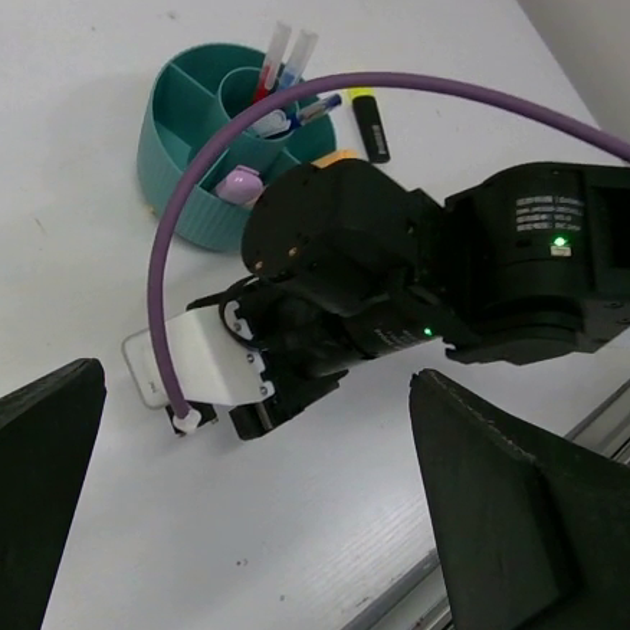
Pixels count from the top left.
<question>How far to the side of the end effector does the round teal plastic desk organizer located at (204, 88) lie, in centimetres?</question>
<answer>From here, 4.9 centimetres left.</answer>
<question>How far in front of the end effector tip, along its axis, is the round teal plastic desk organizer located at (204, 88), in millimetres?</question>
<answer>311 millimetres along the approach axis.</answer>
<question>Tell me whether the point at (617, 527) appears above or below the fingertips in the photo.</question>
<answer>The point at (617, 527) appears below the fingertips in the photo.</answer>
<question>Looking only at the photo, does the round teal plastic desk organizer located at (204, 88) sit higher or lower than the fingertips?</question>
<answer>In the photo, the round teal plastic desk organizer located at (204, 88) appears higher than the fingertips.</answer>
